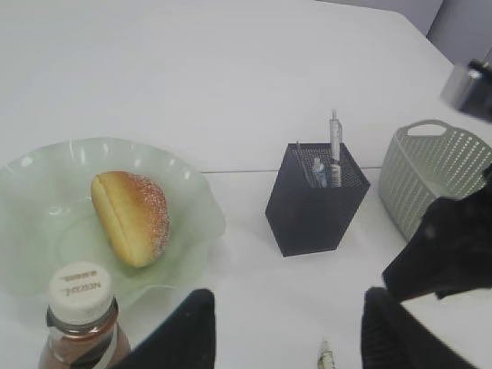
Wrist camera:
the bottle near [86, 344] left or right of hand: left
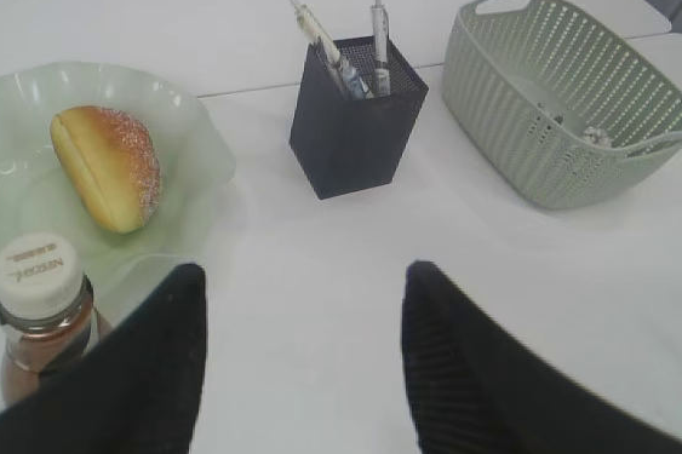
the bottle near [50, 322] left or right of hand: left
